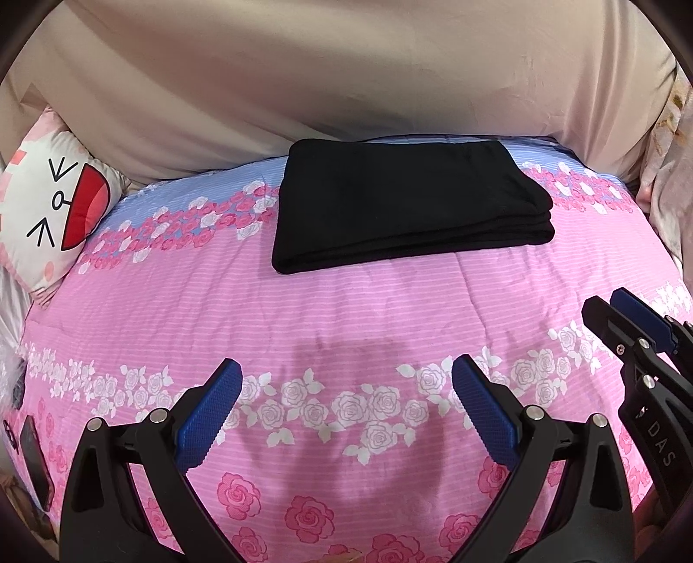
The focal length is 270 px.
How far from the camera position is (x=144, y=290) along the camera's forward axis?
0.908ft

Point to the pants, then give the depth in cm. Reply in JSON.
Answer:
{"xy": [407, 204], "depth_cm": 25.7}

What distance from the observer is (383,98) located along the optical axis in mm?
305

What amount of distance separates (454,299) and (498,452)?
179 mm

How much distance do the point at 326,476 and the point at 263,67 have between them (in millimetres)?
431

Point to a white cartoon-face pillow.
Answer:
(52,204)

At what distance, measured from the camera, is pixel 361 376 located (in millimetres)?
196

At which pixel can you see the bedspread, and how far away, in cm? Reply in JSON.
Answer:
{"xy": [368, 312], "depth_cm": 23.2}

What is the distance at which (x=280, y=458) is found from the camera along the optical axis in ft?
0.52

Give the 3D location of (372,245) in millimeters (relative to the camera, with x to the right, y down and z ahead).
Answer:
(26, -35, 248)

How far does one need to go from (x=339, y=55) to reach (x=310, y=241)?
0.778 ft

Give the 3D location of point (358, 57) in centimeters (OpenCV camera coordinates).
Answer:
(1.7, -27.4, 23.8)

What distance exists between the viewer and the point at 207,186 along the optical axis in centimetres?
41.8

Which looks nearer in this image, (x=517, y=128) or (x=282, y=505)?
(x=282, y=505)

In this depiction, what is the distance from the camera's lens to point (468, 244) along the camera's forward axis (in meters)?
0.26

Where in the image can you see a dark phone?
(37, 468)

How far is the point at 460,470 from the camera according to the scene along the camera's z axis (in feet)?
0.46

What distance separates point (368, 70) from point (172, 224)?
0.37m

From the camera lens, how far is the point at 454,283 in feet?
0.80

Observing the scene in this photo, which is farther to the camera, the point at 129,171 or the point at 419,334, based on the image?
the point at 129,171

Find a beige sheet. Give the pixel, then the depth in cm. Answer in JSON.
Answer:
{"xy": [347, 78], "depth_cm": 27.1}

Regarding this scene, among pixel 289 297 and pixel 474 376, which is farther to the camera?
pixel 289 297
